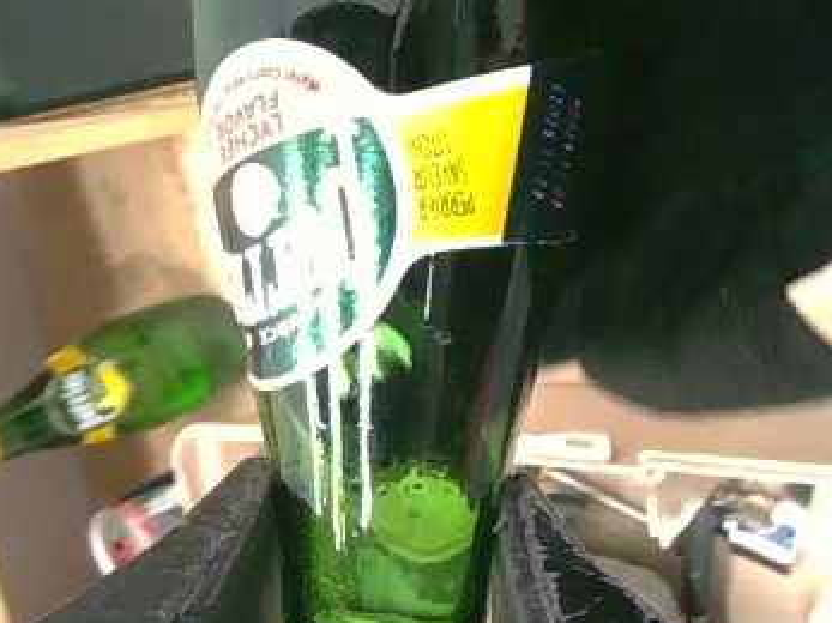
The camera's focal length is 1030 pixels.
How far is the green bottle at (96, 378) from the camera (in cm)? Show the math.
Actual span ≈ 5.5 cm
Edge pixels: (82, 339), (117, 433)
Span in pixels = sqrt((117 - 82)^2 + (433 - 339)^2) = 100 px
Distance = focal length * actual span / span in pixels = 1030 * 5.5 / 100 = 56.6 cm
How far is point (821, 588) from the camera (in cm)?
45.9
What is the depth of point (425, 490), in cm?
12.2
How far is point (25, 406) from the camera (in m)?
0.532
